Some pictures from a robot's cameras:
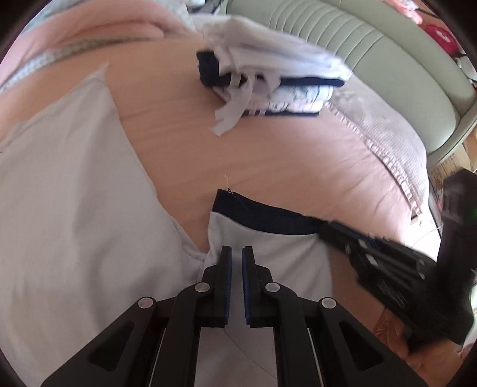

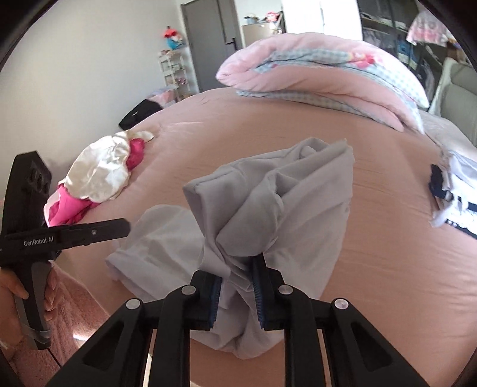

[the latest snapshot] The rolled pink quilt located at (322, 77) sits 50 cm from the camera.
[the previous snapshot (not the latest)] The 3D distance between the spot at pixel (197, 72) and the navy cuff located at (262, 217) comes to 29 cm.
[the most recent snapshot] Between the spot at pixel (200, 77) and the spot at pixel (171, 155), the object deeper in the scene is the spot at pixel (200, 77).
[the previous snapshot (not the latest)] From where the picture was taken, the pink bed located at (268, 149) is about 20 cm away.
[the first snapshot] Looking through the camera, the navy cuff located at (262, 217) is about 15 cm away.
